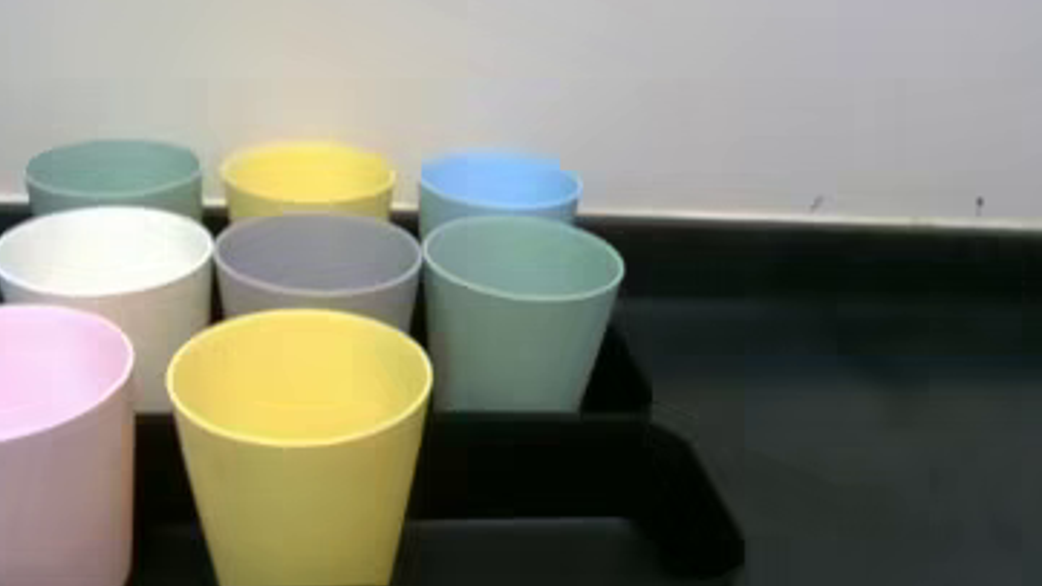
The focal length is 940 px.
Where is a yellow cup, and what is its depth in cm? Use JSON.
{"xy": [298, 382], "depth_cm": 30.0}
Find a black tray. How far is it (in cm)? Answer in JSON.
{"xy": [572, 544], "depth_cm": 35.0}
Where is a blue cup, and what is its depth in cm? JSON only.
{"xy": [497, 177], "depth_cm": 44.3}
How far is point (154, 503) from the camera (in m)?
0.333
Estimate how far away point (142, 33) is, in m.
0.435
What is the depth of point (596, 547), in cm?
34.9
